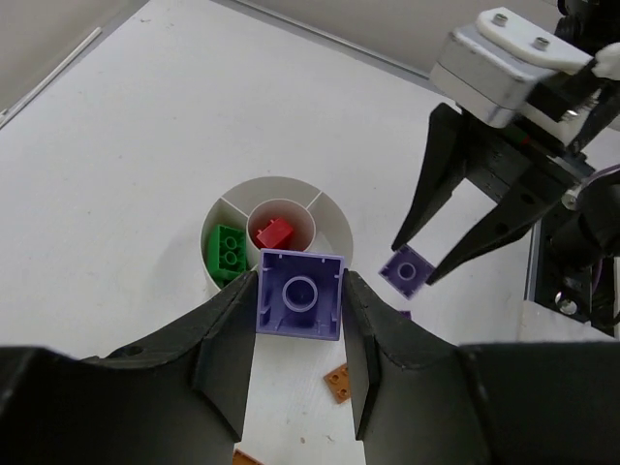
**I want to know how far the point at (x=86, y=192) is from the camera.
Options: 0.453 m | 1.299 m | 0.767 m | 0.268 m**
0.453 m

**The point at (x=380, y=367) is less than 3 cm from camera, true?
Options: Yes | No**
No

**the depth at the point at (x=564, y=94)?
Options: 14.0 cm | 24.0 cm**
14.0 cm

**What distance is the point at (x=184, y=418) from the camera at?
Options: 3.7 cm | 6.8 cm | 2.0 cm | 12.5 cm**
6.8 cm

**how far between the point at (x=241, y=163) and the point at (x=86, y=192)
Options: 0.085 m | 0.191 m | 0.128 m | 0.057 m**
0.191 m

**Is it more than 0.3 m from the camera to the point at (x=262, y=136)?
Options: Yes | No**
Yes

